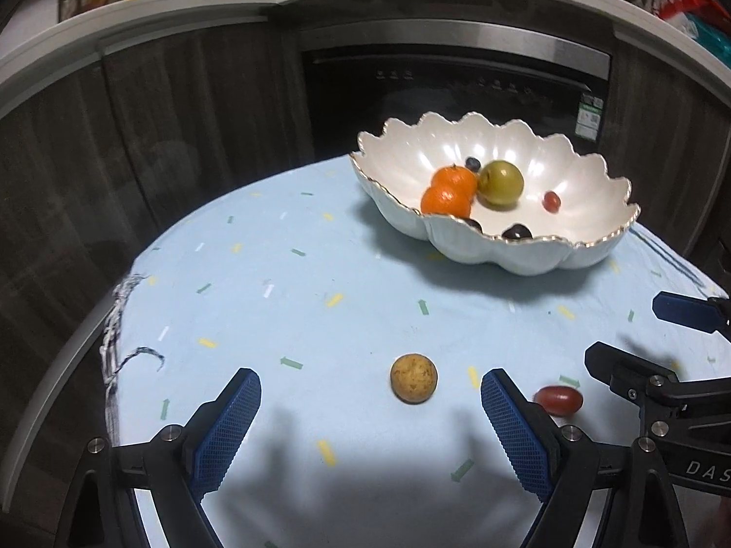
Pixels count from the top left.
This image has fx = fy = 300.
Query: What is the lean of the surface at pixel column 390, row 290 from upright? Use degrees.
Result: 90°
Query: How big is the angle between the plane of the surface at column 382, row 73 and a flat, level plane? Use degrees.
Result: 88°
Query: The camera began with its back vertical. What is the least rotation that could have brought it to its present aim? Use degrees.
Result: 43°
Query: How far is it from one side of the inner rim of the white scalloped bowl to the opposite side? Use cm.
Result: 27.0 cm
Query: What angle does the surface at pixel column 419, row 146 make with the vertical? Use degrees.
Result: 41°
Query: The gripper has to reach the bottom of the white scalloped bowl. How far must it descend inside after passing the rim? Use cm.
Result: 6.0 cm
